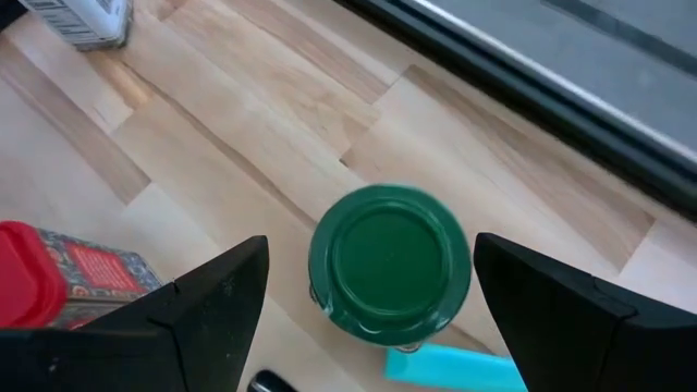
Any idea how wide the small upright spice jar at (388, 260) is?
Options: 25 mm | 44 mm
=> 44 mm
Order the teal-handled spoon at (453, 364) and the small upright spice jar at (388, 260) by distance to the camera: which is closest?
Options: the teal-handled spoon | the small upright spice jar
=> the small upright spice jar
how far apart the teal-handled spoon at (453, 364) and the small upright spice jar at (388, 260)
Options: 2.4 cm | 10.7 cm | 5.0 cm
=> 10.7 cm
